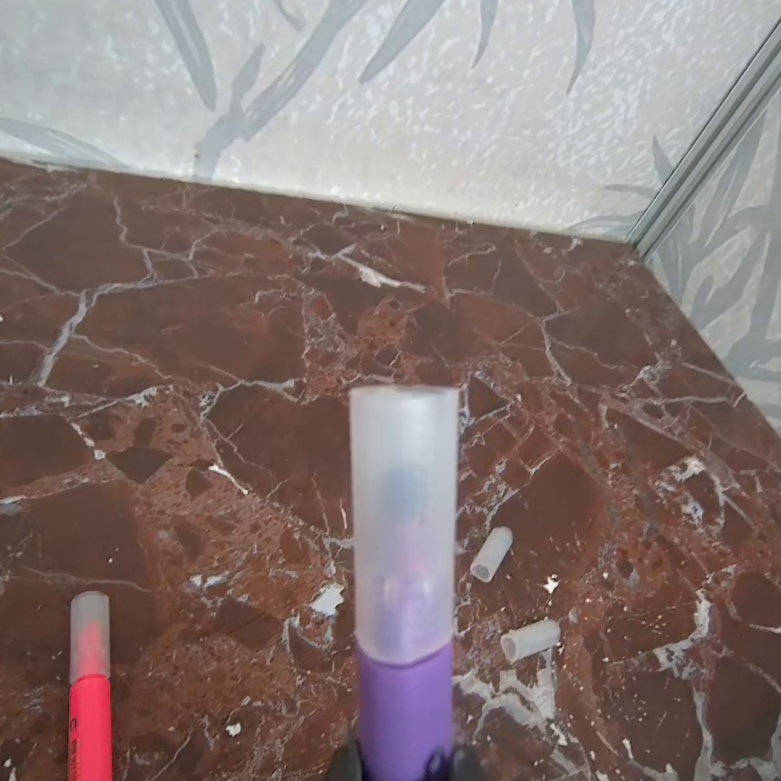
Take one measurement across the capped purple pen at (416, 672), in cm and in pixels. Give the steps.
True size ~ 1.3 cm
Edge pixels: (358, 672), (451, 672)
Apparent size = 451 - 358 = 93 px
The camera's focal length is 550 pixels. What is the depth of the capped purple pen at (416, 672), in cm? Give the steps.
Depth = focal length * true size / apparent size = 550 * 1.3 / 93 = 7.7 cm
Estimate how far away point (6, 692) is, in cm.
23.3
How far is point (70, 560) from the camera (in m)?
0.270
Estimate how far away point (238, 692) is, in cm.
26.7
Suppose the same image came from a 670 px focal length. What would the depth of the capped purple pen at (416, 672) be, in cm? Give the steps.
Depth = focal length * true size / apparent size = 670 * 1.3 / 93 = 9.4 cm
